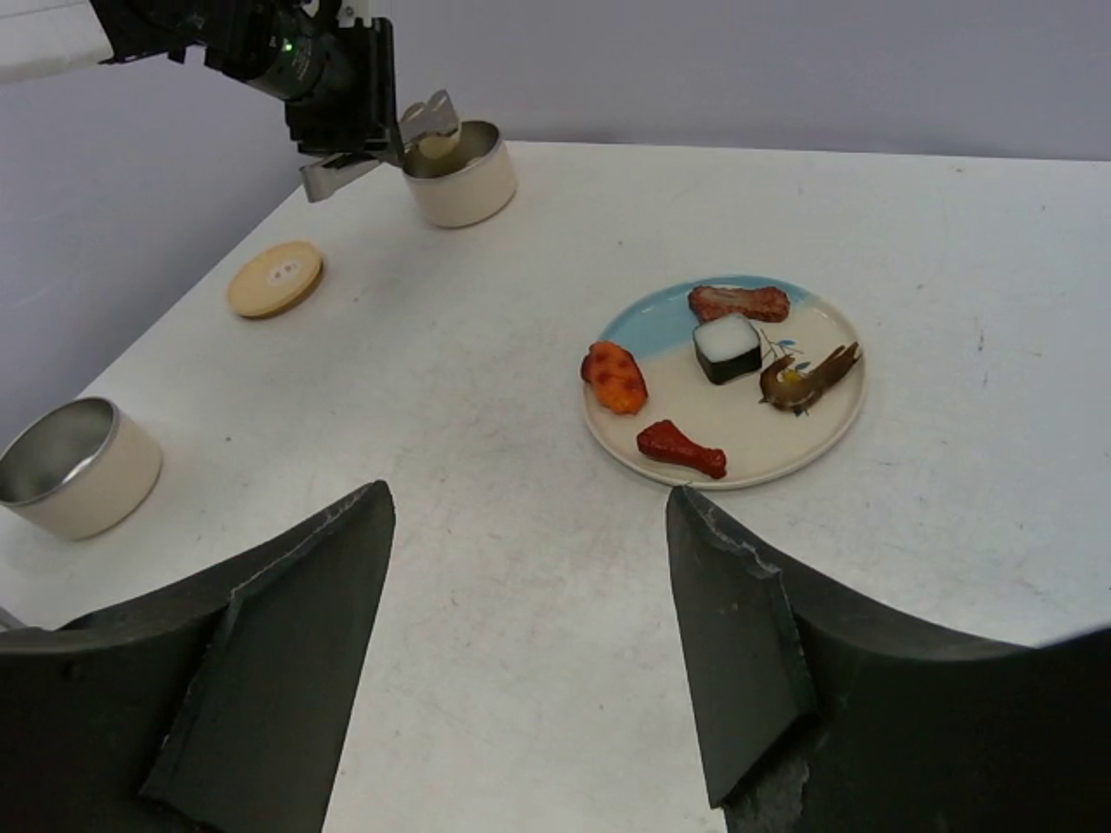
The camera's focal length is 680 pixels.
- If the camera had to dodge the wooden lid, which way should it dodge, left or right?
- Right
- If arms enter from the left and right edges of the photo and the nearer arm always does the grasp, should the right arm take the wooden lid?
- No
